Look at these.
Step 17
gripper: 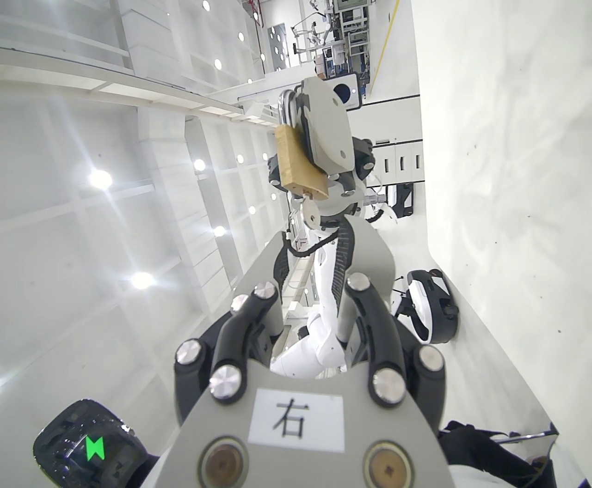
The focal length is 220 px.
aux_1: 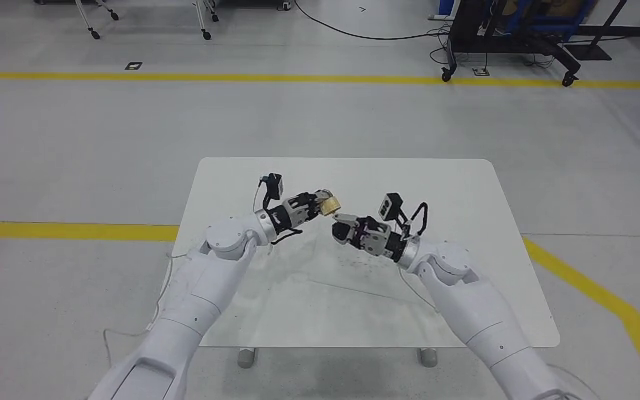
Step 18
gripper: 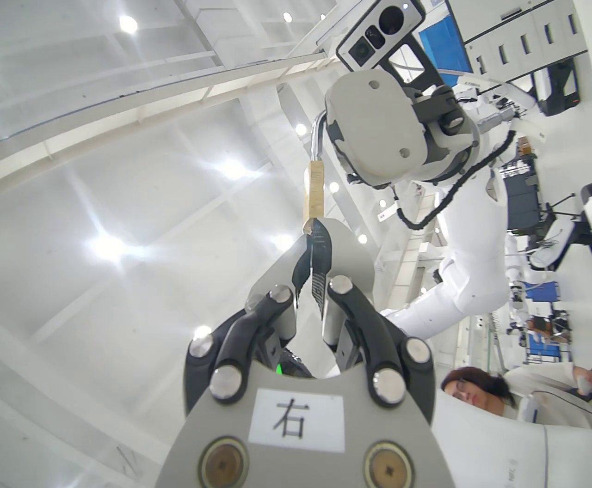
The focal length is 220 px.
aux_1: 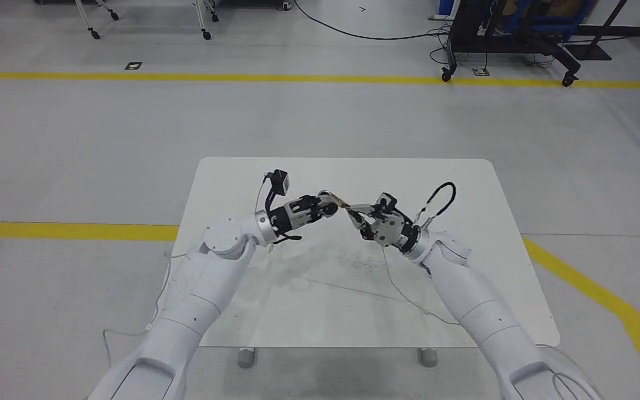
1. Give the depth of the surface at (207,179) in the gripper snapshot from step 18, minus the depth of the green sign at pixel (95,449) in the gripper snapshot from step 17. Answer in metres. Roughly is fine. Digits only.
3.4
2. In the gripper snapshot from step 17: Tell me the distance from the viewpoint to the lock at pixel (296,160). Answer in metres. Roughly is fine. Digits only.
0.1
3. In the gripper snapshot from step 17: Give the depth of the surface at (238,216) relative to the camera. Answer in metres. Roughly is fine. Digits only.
5.1
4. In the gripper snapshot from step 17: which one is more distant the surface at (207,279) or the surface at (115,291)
surface at (207,279)
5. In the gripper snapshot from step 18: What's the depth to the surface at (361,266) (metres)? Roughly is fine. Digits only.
0.1
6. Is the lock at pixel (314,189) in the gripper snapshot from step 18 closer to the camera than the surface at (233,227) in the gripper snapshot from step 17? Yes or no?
yes
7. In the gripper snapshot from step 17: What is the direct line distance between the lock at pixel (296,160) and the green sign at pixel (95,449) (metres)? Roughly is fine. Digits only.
0.7
